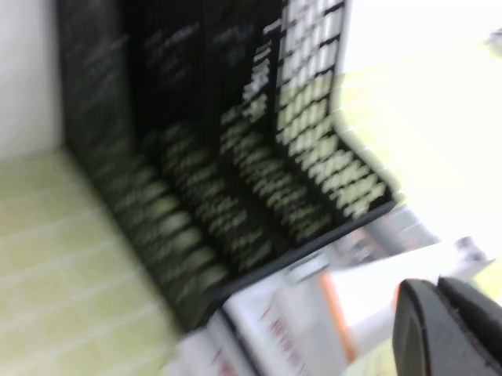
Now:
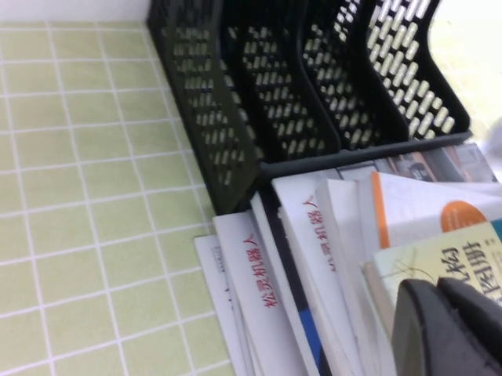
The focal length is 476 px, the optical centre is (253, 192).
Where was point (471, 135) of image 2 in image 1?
[401, 198]
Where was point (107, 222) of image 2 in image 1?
out of view
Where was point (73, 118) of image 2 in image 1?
[9, 269]
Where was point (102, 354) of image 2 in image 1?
out of view
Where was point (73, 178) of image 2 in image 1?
[22, 336]
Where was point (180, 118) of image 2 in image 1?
[123, 236]
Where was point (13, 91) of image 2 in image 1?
out of view
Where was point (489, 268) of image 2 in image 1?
hidden
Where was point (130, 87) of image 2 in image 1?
[63, 217]
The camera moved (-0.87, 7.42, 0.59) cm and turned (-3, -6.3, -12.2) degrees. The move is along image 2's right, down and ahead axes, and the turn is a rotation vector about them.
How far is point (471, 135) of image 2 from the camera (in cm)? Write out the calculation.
Match in image 1: (401, 198)
Lens distortion: small
Without the rotation = (401, 198) rotated by (3, 6.3, 12.2) degrees = (458, 211)
Parallax in y = 211 - 135 = 76 px
Pixels from centre = 211 - 192 = 19 px
Depth = (focal length * move down - pixels from centre * move ahead) / parallax = (476 * 7.42 - 19 * 0.59) / 76 = (3531.92 - 11.21) / 76 = 3520.71 / 76 = 46.3 cm
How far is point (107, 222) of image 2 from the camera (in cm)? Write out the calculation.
Match in image 1: out of view, so can't triangulate
Depth by eye: about 41.5 cm
